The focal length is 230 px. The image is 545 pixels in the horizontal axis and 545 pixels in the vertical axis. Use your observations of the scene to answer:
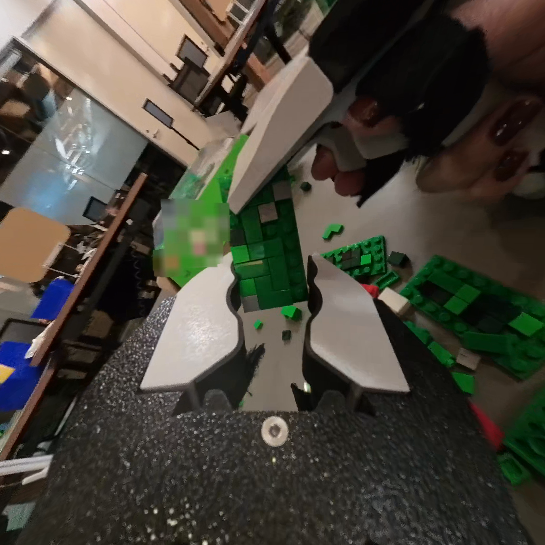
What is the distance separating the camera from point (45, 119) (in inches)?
108.10

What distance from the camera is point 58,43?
9.027ft

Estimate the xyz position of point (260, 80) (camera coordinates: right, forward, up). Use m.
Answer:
(-0.155, 2.932, 2.462)

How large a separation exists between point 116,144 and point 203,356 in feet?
13.82

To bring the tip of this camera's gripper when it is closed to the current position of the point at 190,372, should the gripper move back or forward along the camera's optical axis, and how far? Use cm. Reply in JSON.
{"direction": "back", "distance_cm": 7.9}

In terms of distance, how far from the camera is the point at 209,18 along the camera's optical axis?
2562 mm

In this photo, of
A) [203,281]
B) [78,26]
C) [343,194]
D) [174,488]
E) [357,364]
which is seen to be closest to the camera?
[174,488]

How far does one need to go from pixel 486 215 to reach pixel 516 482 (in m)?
0.13

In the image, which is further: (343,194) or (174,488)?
(343,194)

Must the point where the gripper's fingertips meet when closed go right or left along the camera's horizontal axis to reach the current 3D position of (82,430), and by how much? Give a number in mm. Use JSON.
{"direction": "left", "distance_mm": 44}

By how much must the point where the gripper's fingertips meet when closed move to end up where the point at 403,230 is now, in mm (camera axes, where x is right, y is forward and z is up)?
(96, 24, 21)

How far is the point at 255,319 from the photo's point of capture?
24.4 centimetres

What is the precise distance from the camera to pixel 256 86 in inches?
119.70

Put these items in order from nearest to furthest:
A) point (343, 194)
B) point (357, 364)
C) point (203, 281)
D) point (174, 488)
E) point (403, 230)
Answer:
point (174, 488)
point (357, 364)
point (203, 281)
point (343, 194)
point (403, 230)

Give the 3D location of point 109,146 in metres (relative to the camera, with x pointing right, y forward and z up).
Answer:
(-2.248, 3.146, 1.740)

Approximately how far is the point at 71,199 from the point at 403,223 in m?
3.94

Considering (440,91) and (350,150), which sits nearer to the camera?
(440,91)

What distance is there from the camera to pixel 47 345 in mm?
1173

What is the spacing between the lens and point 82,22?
2885 mm

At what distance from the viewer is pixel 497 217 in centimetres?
13.0

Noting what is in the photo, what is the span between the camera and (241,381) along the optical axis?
203 mm

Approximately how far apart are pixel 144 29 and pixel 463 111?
507.9cm

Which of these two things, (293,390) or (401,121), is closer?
(401,121)

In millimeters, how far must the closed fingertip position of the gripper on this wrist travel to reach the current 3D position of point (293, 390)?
103

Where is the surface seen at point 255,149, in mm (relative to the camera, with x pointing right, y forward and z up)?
(-6, 82, 44)

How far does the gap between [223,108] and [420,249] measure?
8.900 feet

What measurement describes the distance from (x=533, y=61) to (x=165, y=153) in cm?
432.7
